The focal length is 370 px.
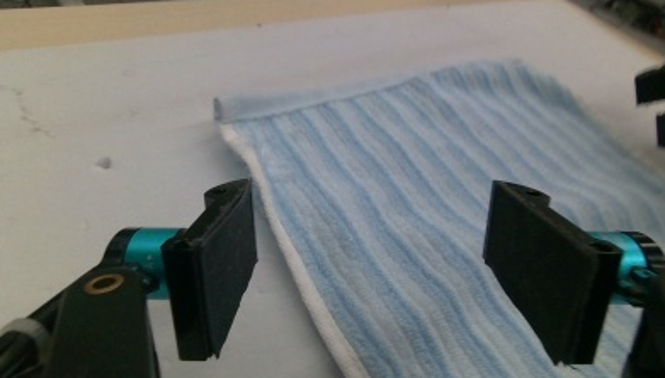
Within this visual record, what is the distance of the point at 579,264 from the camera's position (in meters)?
0.068

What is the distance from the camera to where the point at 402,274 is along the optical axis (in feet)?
0.513

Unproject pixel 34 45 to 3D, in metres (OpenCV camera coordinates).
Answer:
(-0.160, -0.077, 0.197)

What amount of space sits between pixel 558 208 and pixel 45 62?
0.287m

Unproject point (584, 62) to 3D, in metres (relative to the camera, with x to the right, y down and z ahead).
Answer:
(0.241, -0.122, 0.349)

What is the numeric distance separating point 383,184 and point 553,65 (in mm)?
247

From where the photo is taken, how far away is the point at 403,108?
0.234m

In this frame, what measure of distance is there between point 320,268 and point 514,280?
0.260 ft

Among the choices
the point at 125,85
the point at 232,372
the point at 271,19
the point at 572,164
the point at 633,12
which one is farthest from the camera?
the point at 633,12

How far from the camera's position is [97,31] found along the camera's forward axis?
21.7 cm

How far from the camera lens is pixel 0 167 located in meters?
0.147

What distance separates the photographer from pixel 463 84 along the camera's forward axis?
0.878 ft

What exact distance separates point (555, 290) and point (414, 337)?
7.7cm

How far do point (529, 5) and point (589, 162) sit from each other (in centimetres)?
26.7

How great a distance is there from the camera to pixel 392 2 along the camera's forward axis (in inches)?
13.39

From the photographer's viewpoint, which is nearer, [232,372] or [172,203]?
[232,372]

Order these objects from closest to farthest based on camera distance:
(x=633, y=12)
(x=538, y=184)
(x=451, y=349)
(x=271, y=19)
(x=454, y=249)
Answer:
(x=451, y=349)
(x=454, y=249)
(x=538, y=184)
(x=271, y=19)
(x=633, y=12)

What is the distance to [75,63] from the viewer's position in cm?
19.4

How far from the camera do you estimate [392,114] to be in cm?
22.7

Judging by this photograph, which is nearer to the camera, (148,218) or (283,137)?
(148,218)

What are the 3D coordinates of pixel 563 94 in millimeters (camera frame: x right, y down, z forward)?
(183, -75, 289)

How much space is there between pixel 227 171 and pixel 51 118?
83 mm

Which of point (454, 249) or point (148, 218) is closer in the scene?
point (148, 218)
